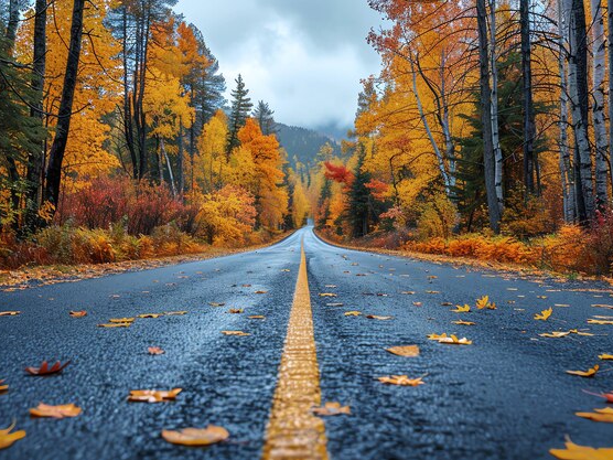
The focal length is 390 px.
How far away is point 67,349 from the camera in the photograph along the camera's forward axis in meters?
2.03

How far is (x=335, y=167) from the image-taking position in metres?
37.5

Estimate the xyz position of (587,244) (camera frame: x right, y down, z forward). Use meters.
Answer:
(4.93, 0.25, 7.01)

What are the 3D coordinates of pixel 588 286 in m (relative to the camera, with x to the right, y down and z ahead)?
(3.95, 0.79, 5.60)

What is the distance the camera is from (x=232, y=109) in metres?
39.4

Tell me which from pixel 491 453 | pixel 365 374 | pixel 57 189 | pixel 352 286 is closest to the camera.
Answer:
pixel 491 453

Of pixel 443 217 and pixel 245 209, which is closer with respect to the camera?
pixel 443 217

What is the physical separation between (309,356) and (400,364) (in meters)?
0.43

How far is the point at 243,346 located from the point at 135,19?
23163mm

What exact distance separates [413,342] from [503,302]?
207 cm

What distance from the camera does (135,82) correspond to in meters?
19.3

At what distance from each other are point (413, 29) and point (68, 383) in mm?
18010

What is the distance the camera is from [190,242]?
53.7 feet

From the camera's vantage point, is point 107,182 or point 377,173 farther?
point 377,173

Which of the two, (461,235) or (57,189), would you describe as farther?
(461,235)

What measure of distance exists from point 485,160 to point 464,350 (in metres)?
12.4

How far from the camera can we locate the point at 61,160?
9.44 metres

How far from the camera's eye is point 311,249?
20.7 metres

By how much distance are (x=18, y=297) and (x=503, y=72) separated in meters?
19.0

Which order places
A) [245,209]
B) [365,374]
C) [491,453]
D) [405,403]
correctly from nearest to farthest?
[491,453], [405,403], [365,374], [245,209]

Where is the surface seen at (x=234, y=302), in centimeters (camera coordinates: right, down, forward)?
(-67, 67, 364)

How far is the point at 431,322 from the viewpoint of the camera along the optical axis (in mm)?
2859

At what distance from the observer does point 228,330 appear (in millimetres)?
2484
